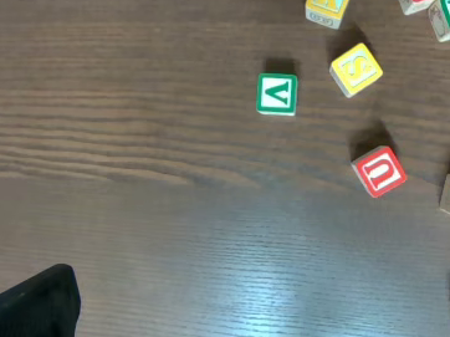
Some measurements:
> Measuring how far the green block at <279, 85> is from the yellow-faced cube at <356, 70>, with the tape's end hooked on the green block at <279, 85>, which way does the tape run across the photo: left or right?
right
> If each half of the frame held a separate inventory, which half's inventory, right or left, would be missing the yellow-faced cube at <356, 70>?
left
